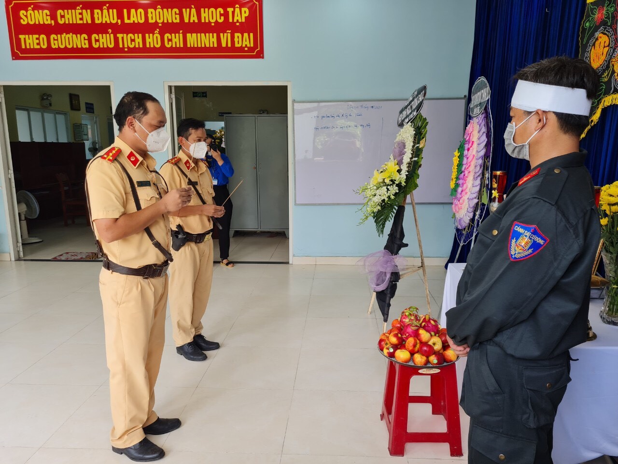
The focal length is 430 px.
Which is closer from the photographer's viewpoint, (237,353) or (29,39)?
(237,353)

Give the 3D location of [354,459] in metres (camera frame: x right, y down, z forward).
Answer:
(0.21, 1.04, 2.00)

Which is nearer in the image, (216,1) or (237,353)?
(237,353)

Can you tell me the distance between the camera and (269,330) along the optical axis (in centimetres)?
344

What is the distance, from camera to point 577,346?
5.46ft

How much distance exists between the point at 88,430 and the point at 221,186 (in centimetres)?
367

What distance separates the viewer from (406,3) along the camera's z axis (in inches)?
187

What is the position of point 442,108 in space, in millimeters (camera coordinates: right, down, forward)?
(1495, -1392, 4879)

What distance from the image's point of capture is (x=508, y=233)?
113 cm

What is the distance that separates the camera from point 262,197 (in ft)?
23.2

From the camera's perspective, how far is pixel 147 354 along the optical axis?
210 cm

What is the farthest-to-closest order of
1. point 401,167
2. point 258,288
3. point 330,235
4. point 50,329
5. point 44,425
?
point 330,235
point 258,288
point 50,329
point 401,167
point 44,425

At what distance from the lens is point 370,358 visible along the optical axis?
9.71 ft

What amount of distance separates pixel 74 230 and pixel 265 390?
20.7 ft

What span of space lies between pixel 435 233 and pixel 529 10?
255 cm

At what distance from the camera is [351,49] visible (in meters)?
4.86

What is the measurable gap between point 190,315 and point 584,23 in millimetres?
3042

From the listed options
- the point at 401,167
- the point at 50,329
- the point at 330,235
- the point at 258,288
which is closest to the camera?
the point at 401,167

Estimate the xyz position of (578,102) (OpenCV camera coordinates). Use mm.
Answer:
(722, -347, 1165)

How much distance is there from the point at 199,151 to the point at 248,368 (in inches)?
58.0

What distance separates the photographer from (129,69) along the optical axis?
504 cm

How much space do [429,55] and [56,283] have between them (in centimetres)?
473

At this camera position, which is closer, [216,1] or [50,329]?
[50,329]
